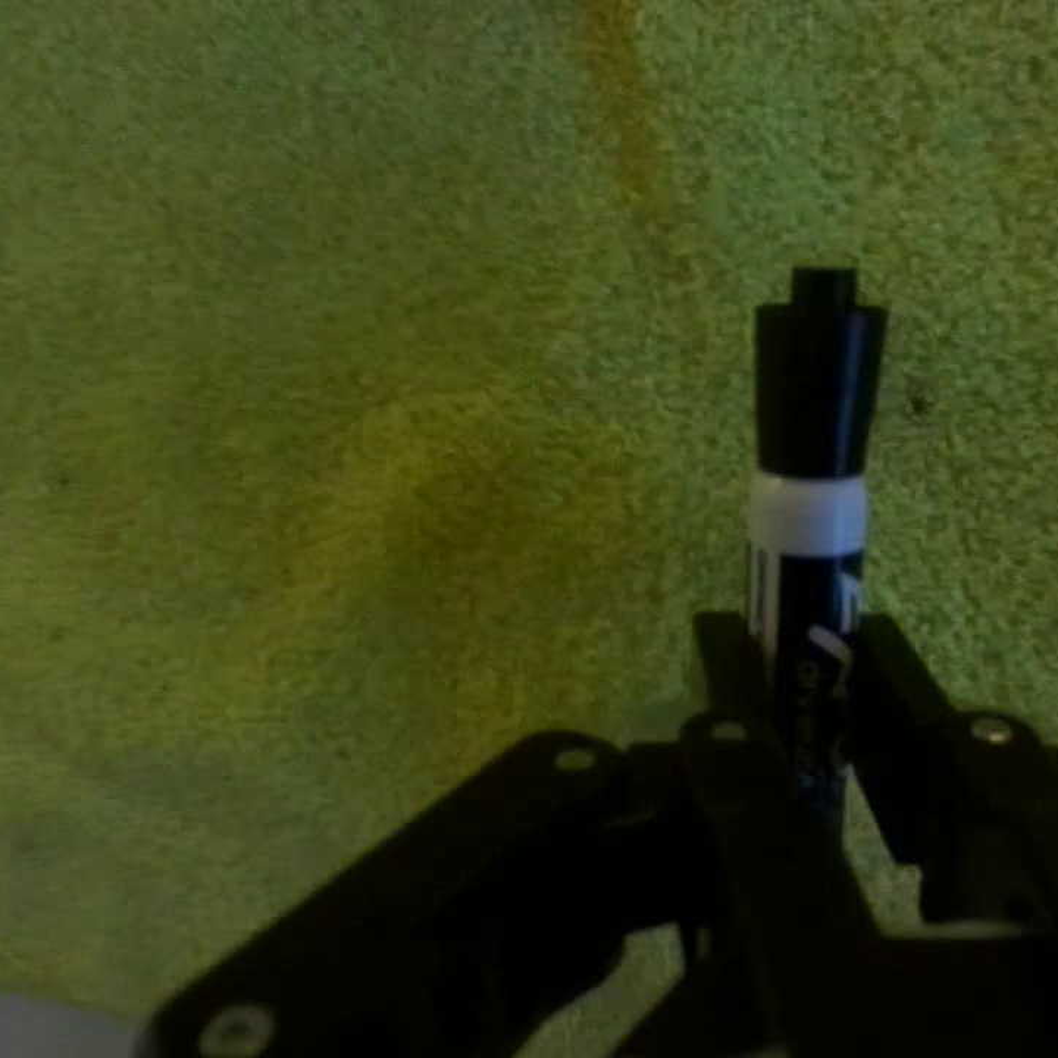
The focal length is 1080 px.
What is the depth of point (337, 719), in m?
0.231
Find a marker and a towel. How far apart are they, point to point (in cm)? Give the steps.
Marker: pixel (816, 332), depth ≈ 14.1 cm
Towel: pixel (313, 269), depth ≈ 20.7 cm
Offset across the image ≈ 8.7 cm
Depth offset = 20.7 - 14.1 = 6.6 cm
Distance = √(offset across the image² + depth offset²) = √(8.7² + 6.6²) = 10.9 cm
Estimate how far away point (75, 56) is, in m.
0.209
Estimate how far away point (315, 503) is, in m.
0.220
